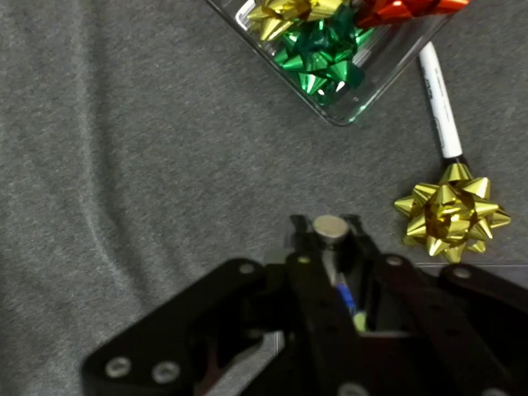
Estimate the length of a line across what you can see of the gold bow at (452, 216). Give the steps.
Actual span ≈ 6.8 cm
Opposite edges: (406, 244), (489, 194)
Span in the image = √((489 - 406)² + (244 - 194)²) = 97 px
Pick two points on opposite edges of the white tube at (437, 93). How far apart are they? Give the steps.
Actual span ≈ 8.3 cm
Opposite edges: (425, 45), (453, 157)
Span in the image = √((453 - 425)² + (157 - 45)²) = 115 px
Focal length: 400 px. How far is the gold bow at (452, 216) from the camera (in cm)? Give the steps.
Distance = focal length × actual span / span in the image = 400 × 6.8 / 97 = 28.0 cm
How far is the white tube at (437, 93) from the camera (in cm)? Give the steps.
Distance = focal length × actual span / span in the image = 400 × 8.3 / 115 = 28.9 cm
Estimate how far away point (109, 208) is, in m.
0.300
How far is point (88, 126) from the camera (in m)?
0.288
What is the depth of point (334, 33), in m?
0.250
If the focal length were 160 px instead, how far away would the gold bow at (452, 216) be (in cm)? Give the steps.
Distance = focal length × actual span / span in the image = 160 × 6.8 / 97 = 11.2 cm
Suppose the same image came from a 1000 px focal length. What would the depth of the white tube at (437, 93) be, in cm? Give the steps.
Distance = focal length × actual span / span in the image = 1000 × 8.3 / 115 = 72.2 cm
